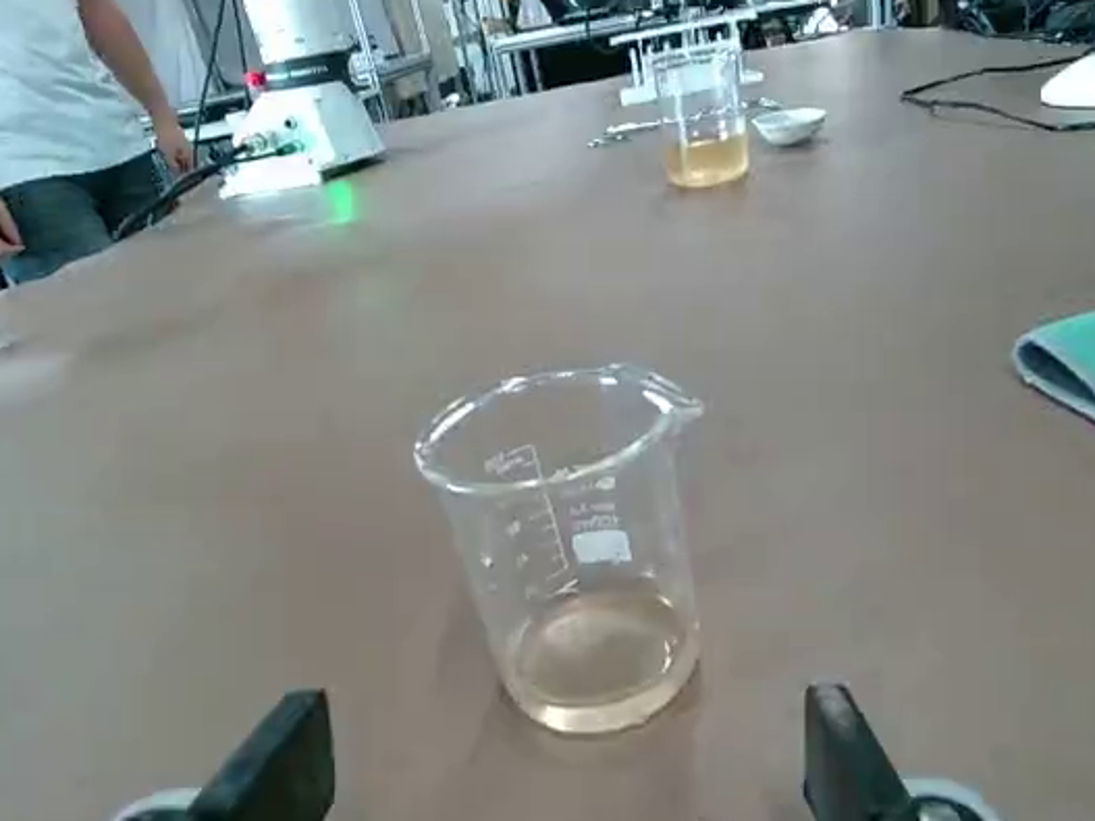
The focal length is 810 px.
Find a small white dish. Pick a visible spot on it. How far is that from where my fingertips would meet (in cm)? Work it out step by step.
Where the fingertips would meet: pixel (575, 691), depth ~ 15.6 cm
Small white dish: pixel (790, 125), depth ~ 73.5 cm
Ahead = object depth - fingertip depth = 73.5 - 15.6 = 57.9 cm
Right of the fingertips ~ 16.5 cm
Down from the fingertips ~ -31.4 cm
Distance = sqrt(ahead**2 + right**2 + down**2) = sqrt(57.9**2 + 16.5**2 + (-31.4)**2) = 67.9 cm
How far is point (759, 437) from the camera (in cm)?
30.1
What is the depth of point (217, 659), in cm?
23.8
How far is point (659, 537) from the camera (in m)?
0.196
